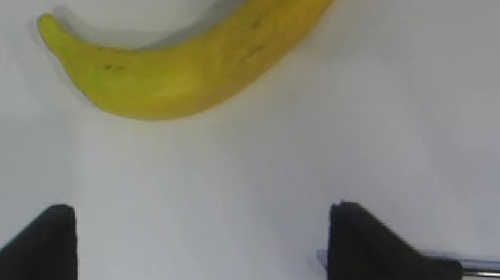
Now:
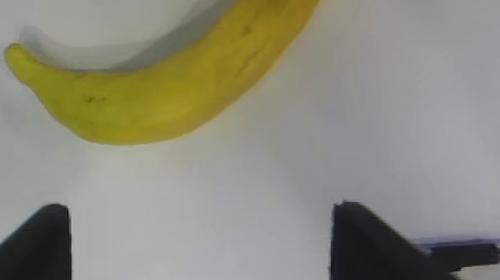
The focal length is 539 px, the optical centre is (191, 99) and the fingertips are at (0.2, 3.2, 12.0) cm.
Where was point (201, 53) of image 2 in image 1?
[213, 39]
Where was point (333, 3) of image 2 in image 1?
[334, 22]
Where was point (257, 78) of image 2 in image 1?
[259, 71]
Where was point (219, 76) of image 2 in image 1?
[226, 63]
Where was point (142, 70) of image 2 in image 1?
[158, 50]
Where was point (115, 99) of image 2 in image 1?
[132, 69]
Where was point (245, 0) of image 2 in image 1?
[257, 0]
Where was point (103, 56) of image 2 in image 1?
[125, 39]
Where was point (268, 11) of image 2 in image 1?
[276, 11]
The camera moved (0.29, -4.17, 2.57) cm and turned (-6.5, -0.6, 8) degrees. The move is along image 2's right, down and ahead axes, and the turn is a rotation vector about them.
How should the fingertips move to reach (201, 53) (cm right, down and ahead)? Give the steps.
In image 1: (213, 39)
Lens distortion: small
Corrected for the turn = (213, 39) rotated by (6.5, 0.6, -8) degrees = (206, -27)
Disparity in y = -27 - 53 = -80 px
Pixels from centre = -27 - 99 = -126 px
Depth = (focal length × move down - pixels from centre × move ahead) / disparity = (539 × (-4.17) - (-126) × 2.57) / (-80) = (-2247.63 - (-323.82)) / (-80) = -1923.81 / (-80) = 24.0 cm
Right of the camera = (x - centre x) × depth / focal length = (201 - 191) × 24.0 / 539 = 0.4 cm
Down from the camera = (y - centre y) × depth / focal length = (53 - 99) × 24.0 / 539 = -2.0 cm
From the fingertips = (right, down, depth) - fingertips = (0.4, -2.0, 24.0) - (0.2, 3.2, 12.0) = (0.2, -5.2, 12.0) cm
If I closed now, would that point be between the fingertips? no
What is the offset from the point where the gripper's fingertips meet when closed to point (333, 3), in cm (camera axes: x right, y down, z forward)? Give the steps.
In image 1: (334, 22)
Lens distortion: small
Corrected for the turn = (334, 22) rotated by (6.5, 0.6, -8) degrees = (327, -62)
Disparity in y = -62 - 3 = -65 px
Pixels from centre = -62 - 99 = -161 px
Depth = (focal length × move down - pixels from centre × move ahead) / disparity = (539 × (-4.17) - (-161) × 2.57) / (-65) = (-2247.63 - (-413.77)) / (-65) = -1833.86 / (-65) = 28.2 cm
Right of the camera = (x - centre x) × depth / focal length = (333 - 191) × 28.2 / 539 = 7.4 cm
Down from the camera = (y - centre y) × depth / focal length = (3 - 99) × 28.2 / 539 = -5.0 cm
From the fingertips = (right, down, depth) - fingertips = (7.4, -5.0, 28.2) - (0.2, 3.2, 12.0) = (7.2, -8.2, 16.2) cm
If I closed now, would that point be between the fingertips? no
